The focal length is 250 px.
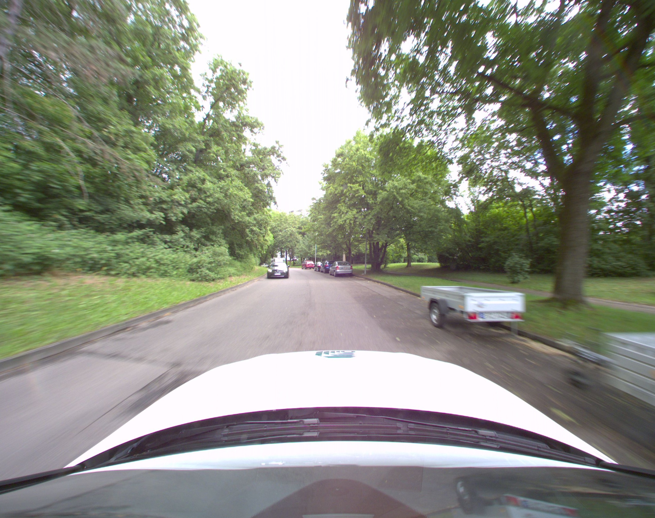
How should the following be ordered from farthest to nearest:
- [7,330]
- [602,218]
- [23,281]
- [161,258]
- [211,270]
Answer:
1. [602,218]
2. [211,270]
3. [161,258]
4. [23,281]
5. [7,330]

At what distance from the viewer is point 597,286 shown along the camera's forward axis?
11.7 meters

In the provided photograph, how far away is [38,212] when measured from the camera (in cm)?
855

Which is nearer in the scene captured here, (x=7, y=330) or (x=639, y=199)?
(x=7, y=330)

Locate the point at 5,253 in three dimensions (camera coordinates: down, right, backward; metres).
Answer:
(-0.11, -8.17, -6.13)

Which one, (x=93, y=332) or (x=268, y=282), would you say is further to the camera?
(x=268, y=282)

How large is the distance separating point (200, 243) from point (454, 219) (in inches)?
725

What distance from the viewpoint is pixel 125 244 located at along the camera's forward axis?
1006 cm

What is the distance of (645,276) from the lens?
12.6m

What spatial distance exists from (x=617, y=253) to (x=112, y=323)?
22.5 m

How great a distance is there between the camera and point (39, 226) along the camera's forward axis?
6.93 metres

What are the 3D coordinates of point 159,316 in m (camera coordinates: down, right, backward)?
(1.58, -4.75, -6.73)

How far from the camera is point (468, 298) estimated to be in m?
4.73

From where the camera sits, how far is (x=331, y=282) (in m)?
16.8

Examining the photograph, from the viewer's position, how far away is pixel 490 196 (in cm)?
1965

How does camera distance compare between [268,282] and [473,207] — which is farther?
[473,207]

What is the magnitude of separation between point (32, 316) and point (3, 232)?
290 centimetres

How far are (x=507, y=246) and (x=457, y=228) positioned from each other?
3.76 meters

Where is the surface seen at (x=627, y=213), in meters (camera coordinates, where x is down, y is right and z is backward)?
(-2.66, 17.86, -14.81)

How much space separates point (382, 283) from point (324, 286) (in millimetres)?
3612

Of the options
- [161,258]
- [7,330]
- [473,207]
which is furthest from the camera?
[473,207]

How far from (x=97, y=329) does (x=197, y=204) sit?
418 inches

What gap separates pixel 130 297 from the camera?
23.8 feet
